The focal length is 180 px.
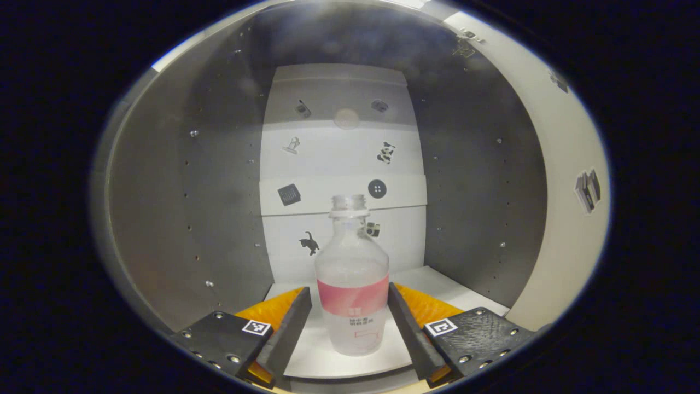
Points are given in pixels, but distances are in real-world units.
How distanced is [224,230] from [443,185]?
0.394 metres

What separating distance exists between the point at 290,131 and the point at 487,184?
0.403m

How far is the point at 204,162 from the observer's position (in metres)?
0.140

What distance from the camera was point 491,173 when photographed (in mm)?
198

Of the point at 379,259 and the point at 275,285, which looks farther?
the point at 275,285

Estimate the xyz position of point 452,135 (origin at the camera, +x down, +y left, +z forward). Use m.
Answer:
(-0.139, -0.200, 0.275)

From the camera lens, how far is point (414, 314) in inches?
3.35

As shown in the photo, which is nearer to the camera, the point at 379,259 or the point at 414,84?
the point at 379,259

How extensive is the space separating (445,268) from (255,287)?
381 mm

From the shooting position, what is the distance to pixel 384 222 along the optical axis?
1.250 feet

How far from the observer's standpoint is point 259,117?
30.7 cm

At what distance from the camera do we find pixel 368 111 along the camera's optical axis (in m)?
0.380

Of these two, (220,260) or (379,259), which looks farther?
(220,260)

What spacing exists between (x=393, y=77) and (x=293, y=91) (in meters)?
0.294

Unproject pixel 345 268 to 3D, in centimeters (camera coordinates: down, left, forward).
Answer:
(5.6, 0.2, 11.5)

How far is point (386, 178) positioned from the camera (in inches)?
15.03

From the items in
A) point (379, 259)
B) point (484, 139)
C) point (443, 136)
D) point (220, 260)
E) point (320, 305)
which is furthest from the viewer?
point (443, 136)

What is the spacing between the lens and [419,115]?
375mm

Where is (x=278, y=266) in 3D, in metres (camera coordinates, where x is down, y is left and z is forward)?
(0.173, 0.161, 0.348)

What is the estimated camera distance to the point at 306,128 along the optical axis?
14.12 inches

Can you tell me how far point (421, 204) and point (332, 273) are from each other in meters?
0.336

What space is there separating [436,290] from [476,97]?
40.1 cm

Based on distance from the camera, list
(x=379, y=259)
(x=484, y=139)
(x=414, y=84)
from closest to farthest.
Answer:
(x=379, y=259) → (x=484, y=139) → (x=414, y=84)
